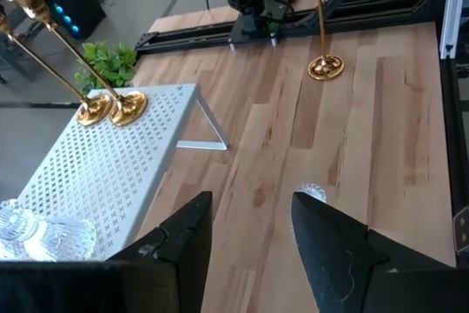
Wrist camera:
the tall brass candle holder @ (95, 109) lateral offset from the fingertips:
Left: 22.4 cm
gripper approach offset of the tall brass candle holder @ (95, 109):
36.2 cm
